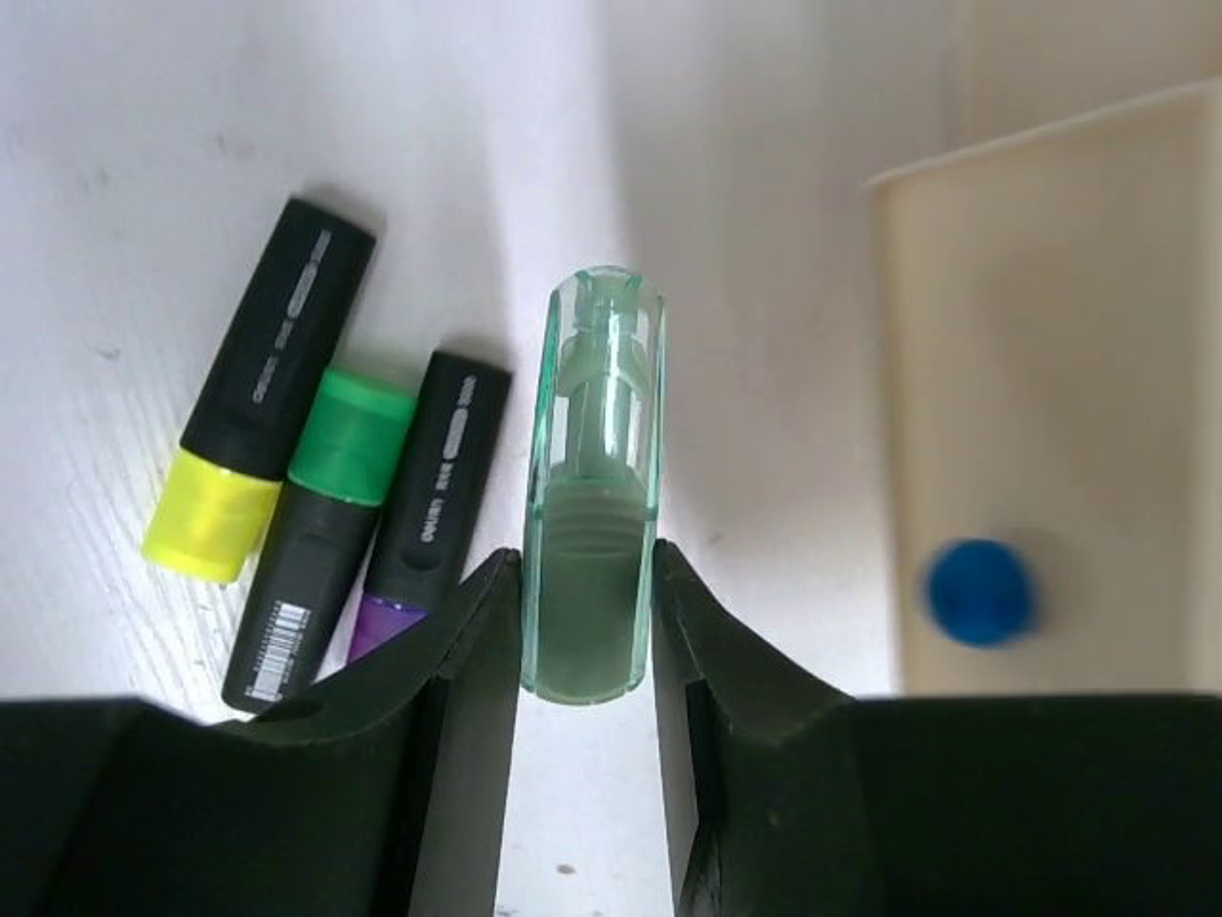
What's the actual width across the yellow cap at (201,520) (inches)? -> Around 1.1 inches across.
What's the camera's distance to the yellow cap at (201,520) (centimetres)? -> Looks like 19.9 centimetres.
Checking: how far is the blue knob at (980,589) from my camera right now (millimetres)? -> The blue knob at (980,589) sits about 125 millimetres away.
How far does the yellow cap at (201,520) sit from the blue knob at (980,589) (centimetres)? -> 18.6 centimetres
